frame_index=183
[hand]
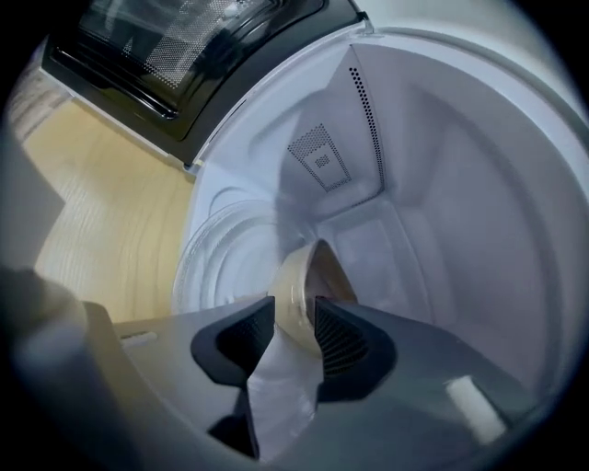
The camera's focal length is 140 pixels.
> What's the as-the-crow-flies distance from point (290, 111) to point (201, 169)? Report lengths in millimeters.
118 millimetres
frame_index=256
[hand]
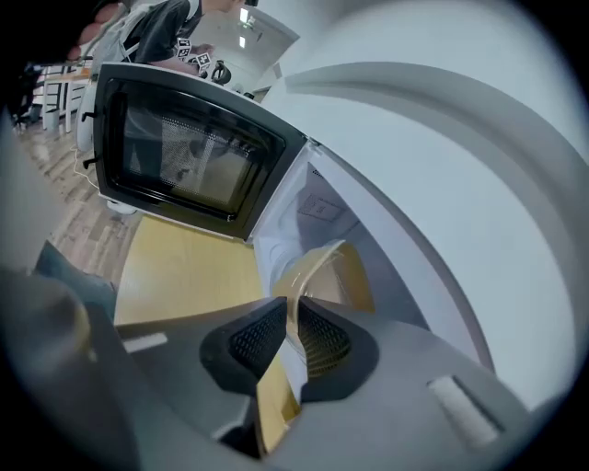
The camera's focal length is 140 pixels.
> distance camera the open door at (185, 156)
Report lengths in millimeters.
162 millimetres
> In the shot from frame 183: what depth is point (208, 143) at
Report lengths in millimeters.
125 millimetres
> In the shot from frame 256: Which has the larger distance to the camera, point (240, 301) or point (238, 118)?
Point (240, 301)
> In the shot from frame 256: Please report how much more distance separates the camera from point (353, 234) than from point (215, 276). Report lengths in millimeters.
190 millimetres
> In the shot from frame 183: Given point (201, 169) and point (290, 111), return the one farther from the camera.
Point (201, 169)
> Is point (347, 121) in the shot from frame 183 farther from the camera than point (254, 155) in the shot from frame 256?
No
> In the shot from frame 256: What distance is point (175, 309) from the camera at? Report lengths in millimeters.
156 millimetres
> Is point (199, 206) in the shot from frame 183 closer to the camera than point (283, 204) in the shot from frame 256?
Yes
